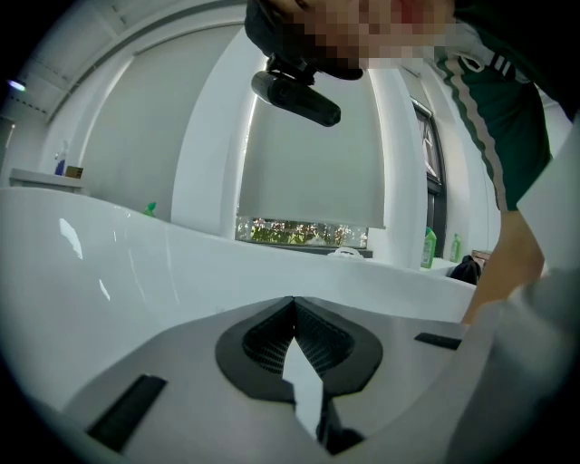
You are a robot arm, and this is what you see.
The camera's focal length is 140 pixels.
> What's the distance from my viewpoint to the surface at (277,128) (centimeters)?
55.6 cm
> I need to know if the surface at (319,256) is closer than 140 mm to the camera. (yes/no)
no
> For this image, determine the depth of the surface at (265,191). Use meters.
0.572 m
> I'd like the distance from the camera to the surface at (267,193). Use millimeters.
574 mm
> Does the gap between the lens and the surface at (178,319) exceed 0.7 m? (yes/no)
no
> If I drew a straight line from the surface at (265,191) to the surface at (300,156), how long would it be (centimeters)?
22.9 cm
